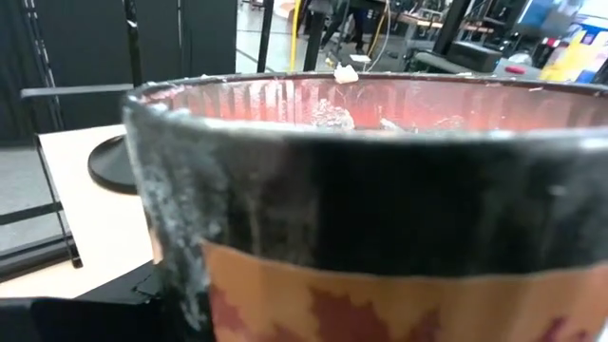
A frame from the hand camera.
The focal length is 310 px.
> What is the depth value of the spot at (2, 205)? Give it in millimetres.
The spot at (2, 205) sits about 1361 millimetres away.
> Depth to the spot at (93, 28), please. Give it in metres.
I'd say 1.669 metres.
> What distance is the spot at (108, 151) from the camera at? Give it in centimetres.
Somewhere near 20.4 centimetres.
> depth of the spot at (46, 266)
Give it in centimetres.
29.2 centimetres or so.
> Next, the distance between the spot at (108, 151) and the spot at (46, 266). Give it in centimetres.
~18.0 centimetres
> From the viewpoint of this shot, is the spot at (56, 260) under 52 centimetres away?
yes
